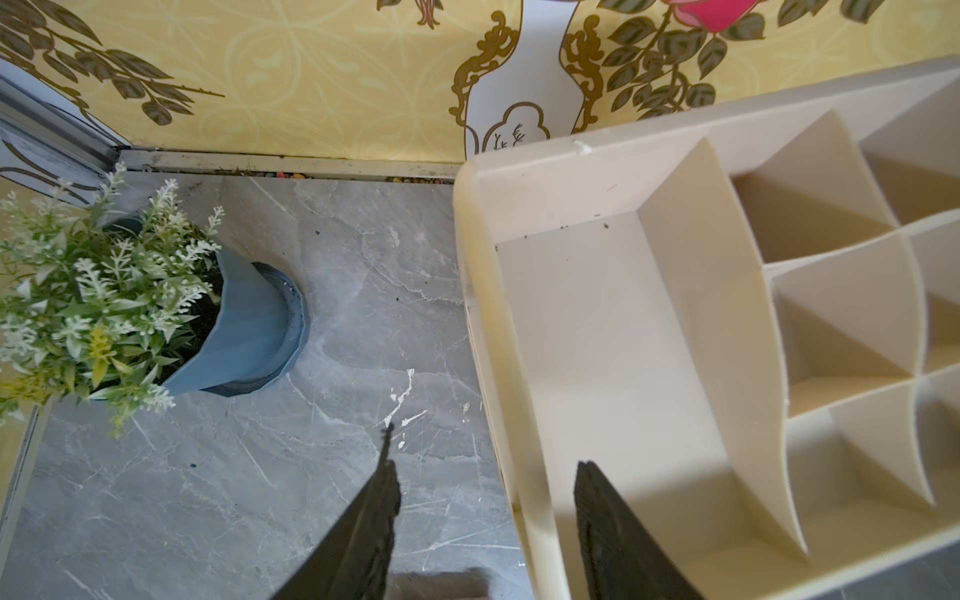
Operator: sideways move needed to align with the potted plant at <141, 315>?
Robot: left by 20.0 centimetres
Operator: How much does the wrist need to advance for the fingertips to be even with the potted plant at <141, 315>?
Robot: 10.7 centimetres
